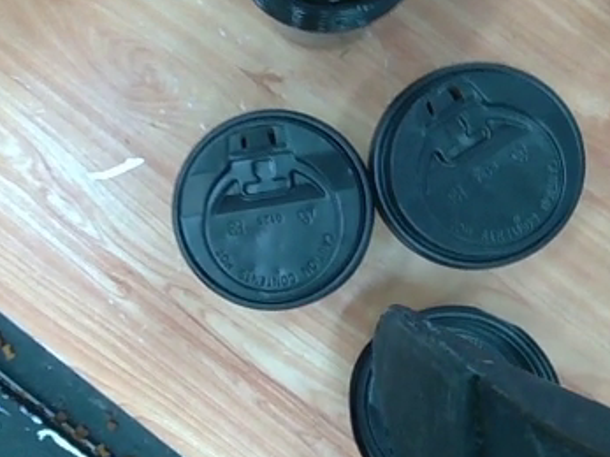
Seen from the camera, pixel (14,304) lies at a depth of 43.1 cm.
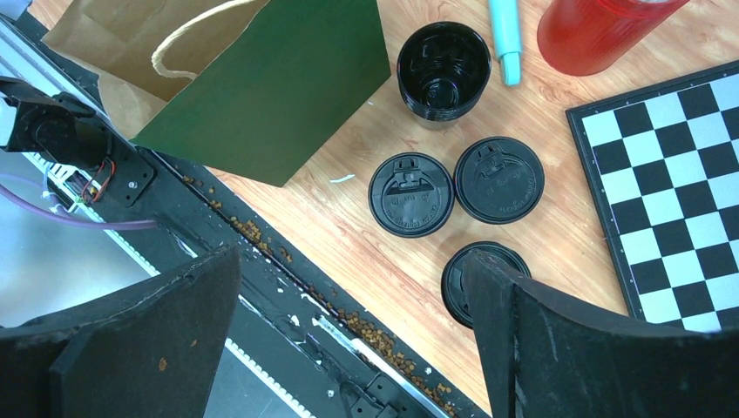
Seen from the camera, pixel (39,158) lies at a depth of 55.6 cm.
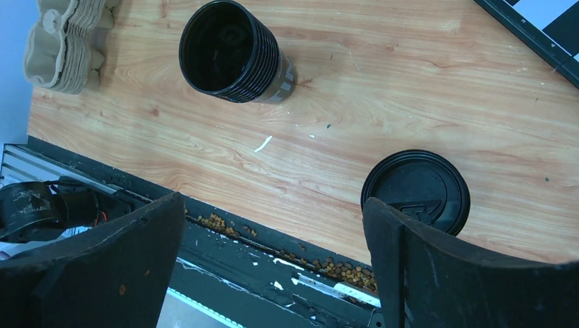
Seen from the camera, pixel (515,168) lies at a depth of 31.4 cm.
